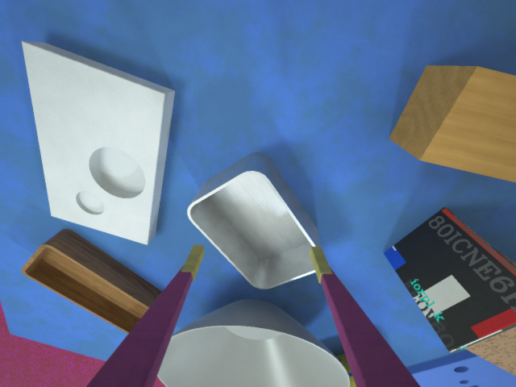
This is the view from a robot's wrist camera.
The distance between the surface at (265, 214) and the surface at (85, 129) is 15.4 cm.
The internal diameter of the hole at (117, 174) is 4.6 cm.
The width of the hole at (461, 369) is 1.7 cm.
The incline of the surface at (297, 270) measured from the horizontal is 90°.
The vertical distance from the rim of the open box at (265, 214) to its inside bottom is 3.5 cm.
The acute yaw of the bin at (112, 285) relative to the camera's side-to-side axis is 49°.
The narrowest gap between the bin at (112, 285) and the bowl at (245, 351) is 3.1 cm.
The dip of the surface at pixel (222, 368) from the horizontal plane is 47°.
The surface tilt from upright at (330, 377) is 39°.
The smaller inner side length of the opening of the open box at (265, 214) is 6.6 cm.
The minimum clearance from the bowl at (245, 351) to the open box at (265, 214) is 2.5 cm.
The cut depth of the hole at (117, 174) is 1.1 cm.
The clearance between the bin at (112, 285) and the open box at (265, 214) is 13.5 cm.
